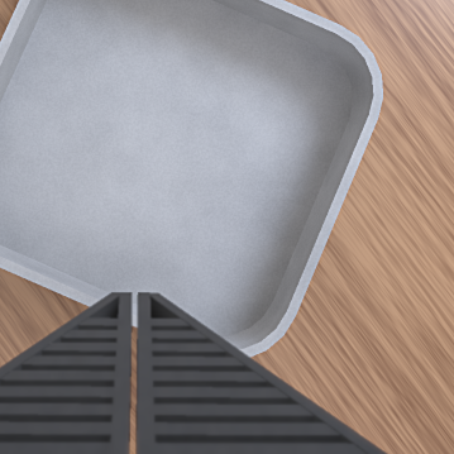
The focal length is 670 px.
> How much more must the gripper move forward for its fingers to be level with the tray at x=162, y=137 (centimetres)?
13.9 cm
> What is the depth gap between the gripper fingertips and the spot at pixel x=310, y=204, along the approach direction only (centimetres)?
13.1 cm
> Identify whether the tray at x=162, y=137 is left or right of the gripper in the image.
right
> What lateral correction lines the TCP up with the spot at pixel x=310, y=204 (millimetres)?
right 69 mm
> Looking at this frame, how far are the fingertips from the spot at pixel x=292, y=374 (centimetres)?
15.5 cm
